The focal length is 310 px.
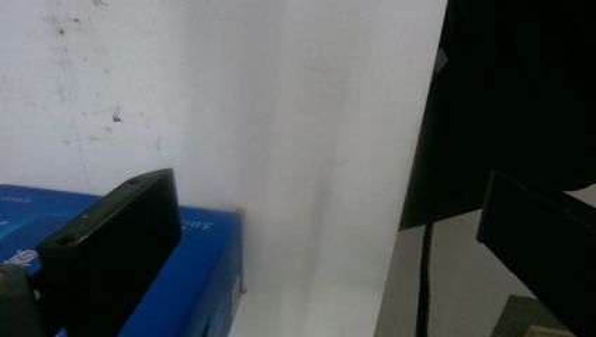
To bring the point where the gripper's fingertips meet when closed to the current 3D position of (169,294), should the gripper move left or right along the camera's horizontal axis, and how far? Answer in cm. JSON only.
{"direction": "left", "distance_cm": 9.1}

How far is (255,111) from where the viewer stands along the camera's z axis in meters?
0.253

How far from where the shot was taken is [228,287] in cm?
25.9

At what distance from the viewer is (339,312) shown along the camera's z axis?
0.320 meters

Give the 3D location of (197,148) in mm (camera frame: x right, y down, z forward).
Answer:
(-89, -18, 268)

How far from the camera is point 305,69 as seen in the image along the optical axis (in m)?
0.238

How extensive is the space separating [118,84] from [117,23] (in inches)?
1.88

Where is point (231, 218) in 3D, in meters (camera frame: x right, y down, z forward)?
(-0.061, 0.045, 0.276)

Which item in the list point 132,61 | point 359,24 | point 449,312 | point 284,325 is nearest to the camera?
point 359,24

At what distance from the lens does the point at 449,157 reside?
396mm

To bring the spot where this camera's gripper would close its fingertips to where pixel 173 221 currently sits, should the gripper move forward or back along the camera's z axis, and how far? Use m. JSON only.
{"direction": "back", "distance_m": 0.019}

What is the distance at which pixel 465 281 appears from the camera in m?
1.045

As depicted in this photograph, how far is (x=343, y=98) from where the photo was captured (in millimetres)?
243

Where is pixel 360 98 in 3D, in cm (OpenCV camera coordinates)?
(4.9, -5.6, 24.2)

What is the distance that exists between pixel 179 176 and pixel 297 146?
0.113 metres

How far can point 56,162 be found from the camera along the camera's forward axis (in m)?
0.284

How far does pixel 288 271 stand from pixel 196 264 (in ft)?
0.376

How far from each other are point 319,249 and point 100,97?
0.780ft

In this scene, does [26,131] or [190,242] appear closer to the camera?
[190,242]

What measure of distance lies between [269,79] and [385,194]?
0.140 m

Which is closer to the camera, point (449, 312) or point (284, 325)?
point (284, 325)

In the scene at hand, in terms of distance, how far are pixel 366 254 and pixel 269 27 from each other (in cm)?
21.8

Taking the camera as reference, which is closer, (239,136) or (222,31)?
(222,31)

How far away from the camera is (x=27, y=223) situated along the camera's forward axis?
23.9cm

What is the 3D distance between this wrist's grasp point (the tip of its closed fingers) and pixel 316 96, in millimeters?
146

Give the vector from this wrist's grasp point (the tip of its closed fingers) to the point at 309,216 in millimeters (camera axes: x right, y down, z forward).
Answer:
(1, 37, 169)

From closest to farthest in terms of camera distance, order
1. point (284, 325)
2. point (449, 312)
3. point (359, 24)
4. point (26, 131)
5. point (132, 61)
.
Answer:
point (359, 24) < point (132, 61) < point (26, 131) < point (284, 325) < point (449, 312)
